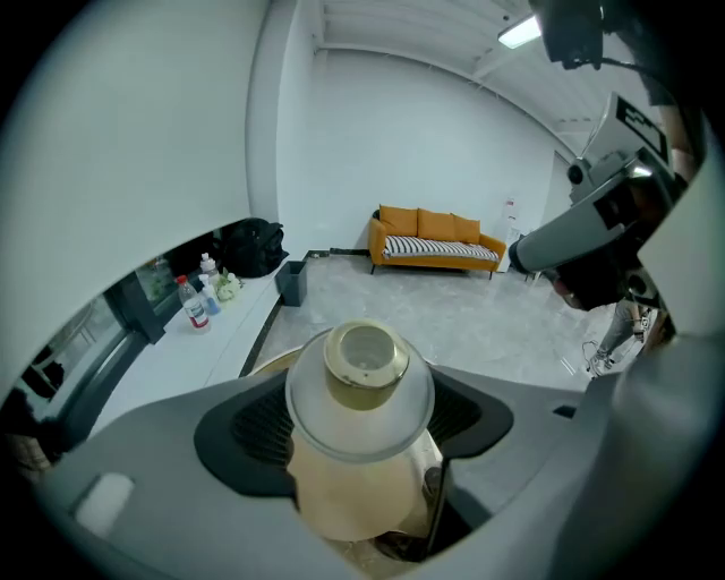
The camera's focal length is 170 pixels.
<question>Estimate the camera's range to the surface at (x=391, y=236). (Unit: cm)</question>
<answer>199 cm from the camera.</answer>
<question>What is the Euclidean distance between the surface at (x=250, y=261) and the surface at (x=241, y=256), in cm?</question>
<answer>That's roughly 6 cm.</answer>
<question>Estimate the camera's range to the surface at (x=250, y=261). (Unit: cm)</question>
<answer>Roughly 84 cm from the viewpoint.</answer>
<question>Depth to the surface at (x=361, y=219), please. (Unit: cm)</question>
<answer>It's 214 cm away.</answer>
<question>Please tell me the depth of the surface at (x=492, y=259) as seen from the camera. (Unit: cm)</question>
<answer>Its depth is about 182 cm.</answer>
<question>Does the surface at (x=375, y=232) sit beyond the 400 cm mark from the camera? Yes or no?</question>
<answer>No.</answer>
